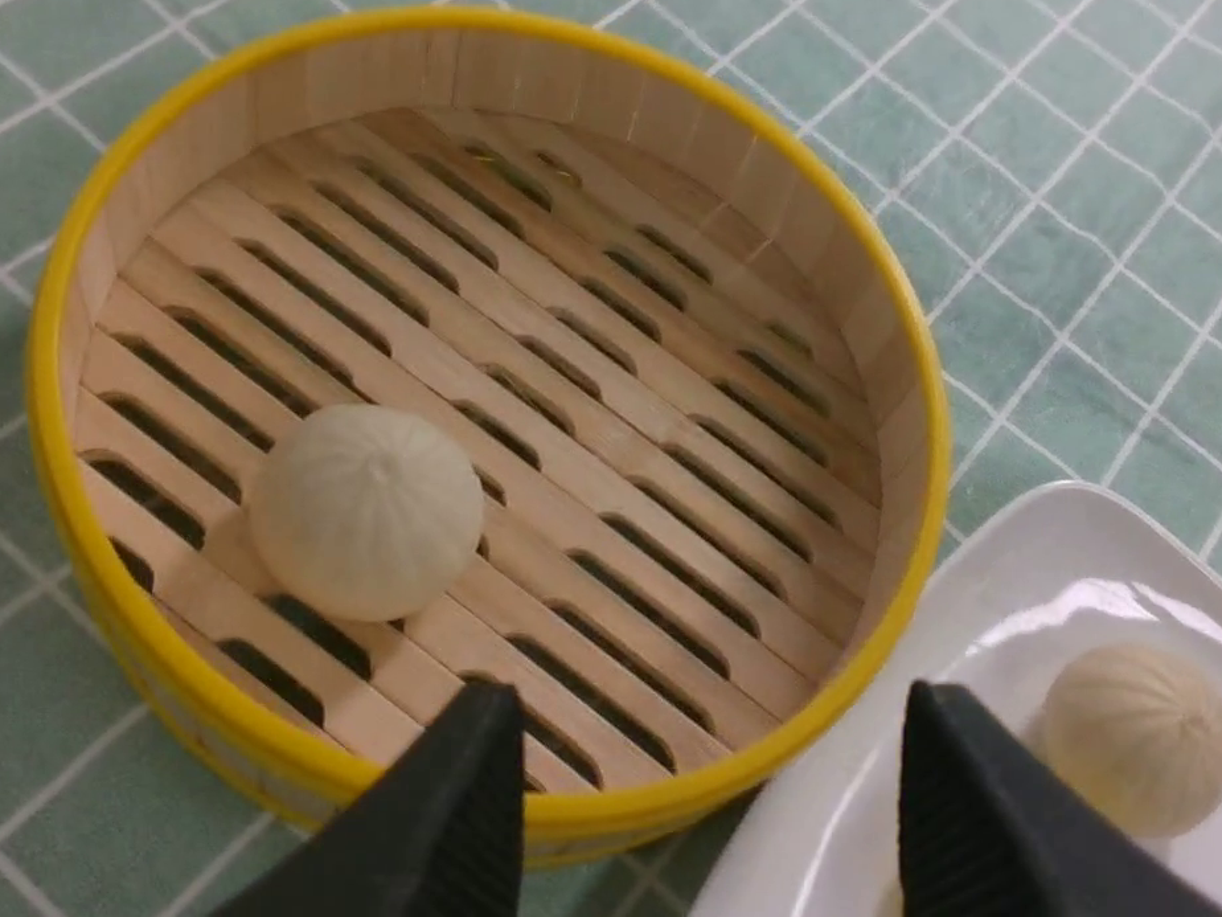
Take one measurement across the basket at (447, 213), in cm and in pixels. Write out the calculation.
Real span ≈ 21.3 cm
Edges: (28, 354), (943, 510)
Span in pixels = √((943 − 28)² + (510 − 354)²) = 928 px
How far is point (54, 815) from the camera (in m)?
0.28
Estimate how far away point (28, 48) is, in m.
0.37
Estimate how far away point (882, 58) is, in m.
0.47
